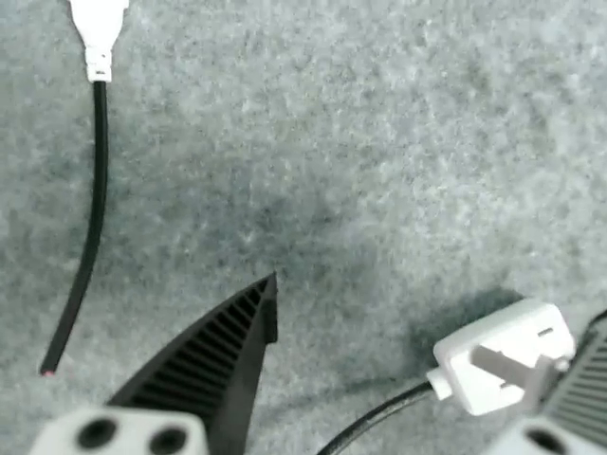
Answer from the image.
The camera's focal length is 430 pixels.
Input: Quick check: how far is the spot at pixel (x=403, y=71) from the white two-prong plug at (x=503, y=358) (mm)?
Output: 124
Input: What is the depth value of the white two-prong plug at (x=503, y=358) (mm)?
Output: 165
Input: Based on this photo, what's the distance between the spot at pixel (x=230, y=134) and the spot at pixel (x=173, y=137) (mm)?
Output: 26
